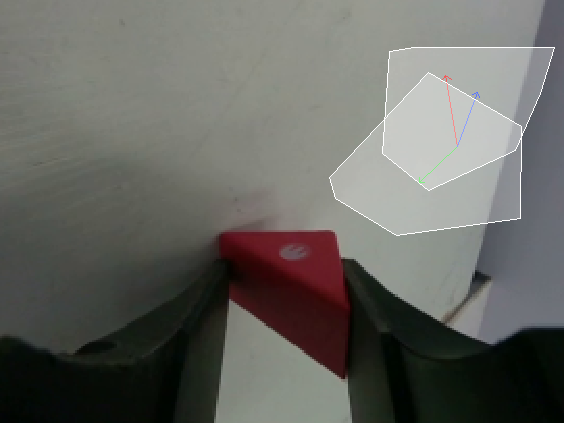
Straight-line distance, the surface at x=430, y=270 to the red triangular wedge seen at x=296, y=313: 9.1 inches.
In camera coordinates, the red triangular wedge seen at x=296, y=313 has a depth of 4.9 inches.
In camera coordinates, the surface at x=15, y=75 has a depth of 3.3 inches.
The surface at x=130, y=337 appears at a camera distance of 3.2 inches.
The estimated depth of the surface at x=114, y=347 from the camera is 2.8 inches.
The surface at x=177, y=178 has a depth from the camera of 4.8 inches.
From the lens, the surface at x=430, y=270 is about 12.8 inches away.
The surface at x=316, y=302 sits 4.6 inches from the camera.
